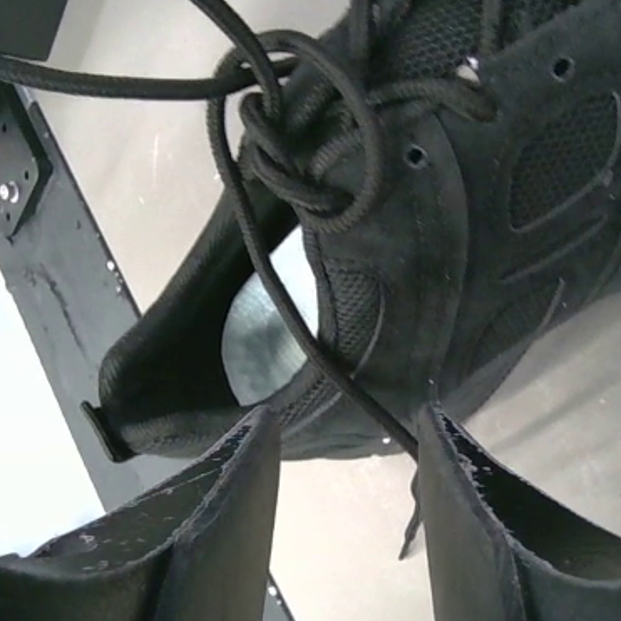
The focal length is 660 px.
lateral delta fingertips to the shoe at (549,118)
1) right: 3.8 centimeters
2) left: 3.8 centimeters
1
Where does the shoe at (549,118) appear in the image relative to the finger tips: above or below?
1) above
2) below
1
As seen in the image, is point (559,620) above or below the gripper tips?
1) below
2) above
1
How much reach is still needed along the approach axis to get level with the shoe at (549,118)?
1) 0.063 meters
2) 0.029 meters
2
